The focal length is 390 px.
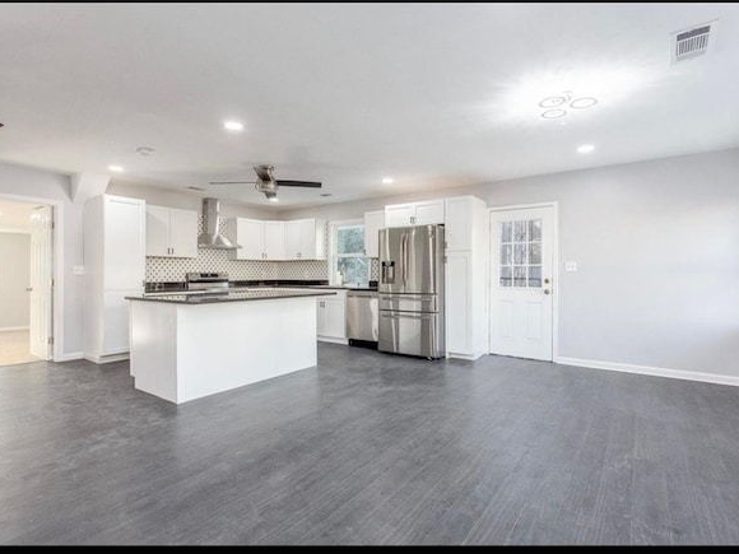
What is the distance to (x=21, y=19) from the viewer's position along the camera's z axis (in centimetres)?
195

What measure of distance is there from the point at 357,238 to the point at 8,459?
550 centimetres

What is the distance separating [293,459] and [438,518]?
3.29ft

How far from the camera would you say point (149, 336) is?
3.80 m

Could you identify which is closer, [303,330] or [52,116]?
[52,116]

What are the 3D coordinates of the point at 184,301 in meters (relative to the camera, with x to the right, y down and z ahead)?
(-1.69, 0.22, 3.51)

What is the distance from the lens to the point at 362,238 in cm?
709

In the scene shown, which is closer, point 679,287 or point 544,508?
point 544,508

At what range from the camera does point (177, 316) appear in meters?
3.47

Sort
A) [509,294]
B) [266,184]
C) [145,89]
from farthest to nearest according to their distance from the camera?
[509,294], [266,184], [145,89]

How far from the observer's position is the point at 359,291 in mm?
6346

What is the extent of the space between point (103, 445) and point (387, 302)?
3.84 m

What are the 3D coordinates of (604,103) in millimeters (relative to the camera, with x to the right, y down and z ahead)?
(1813, -1339, 3052)

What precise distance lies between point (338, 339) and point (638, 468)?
15.7 ft

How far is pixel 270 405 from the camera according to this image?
11.3ft

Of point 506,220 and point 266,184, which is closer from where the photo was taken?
point 266,184

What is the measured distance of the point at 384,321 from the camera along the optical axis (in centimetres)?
578

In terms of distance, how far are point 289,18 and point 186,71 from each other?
94 centimetres

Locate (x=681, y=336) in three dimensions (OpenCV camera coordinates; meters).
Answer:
(3.46, 0.67, 4.41)

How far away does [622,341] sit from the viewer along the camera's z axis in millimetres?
4741

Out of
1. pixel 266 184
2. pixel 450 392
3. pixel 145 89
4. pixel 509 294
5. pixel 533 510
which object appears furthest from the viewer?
pixel 509 294

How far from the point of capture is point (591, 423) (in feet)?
10.1

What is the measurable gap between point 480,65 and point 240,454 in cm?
292
